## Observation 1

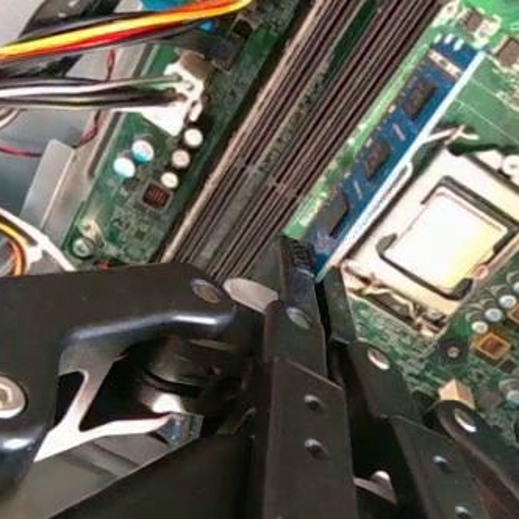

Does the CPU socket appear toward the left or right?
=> Right
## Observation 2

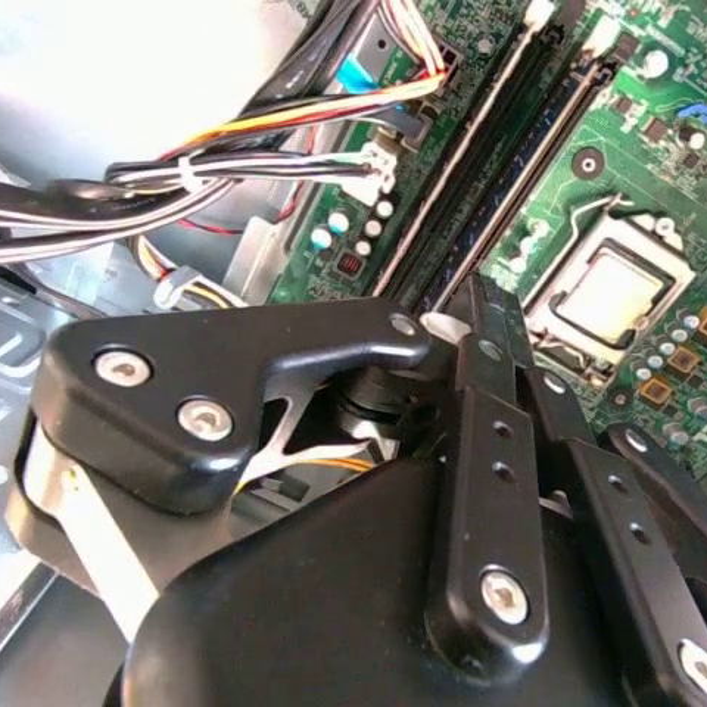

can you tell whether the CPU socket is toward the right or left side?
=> Right
